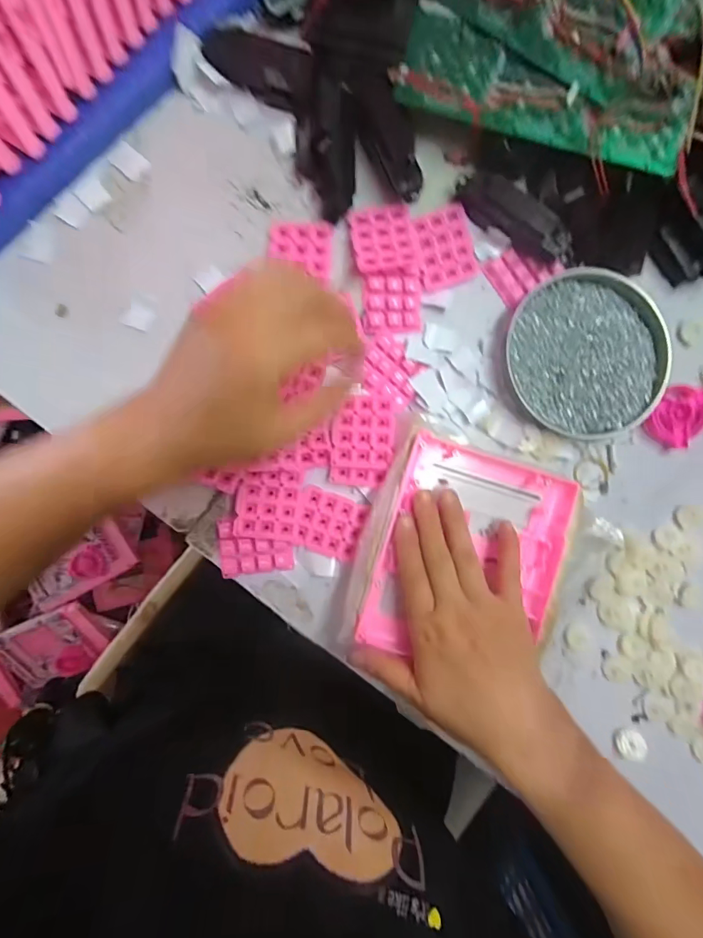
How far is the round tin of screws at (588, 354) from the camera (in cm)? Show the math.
Edges: (588, 267), (588, 442)
Actual span ≈ 14.9 cm
Span in pixels = 442 - 267 = 175 px
Focal length ≈ 410 px
Depth = focal length × actual span / span in pixels = 410 × 14.9 / 175 = 34.9 cm
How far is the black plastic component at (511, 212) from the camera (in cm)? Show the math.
Edges: (456, 184), (570, 254)
Actual span ≈ 10.9 cm
Span in pixels = √((570 - 456)² + (254 - 184)²) = 134 px
Depth = focal length × actual span / span in pixels = 410 × 10.9 / 134 = 33.4 cm
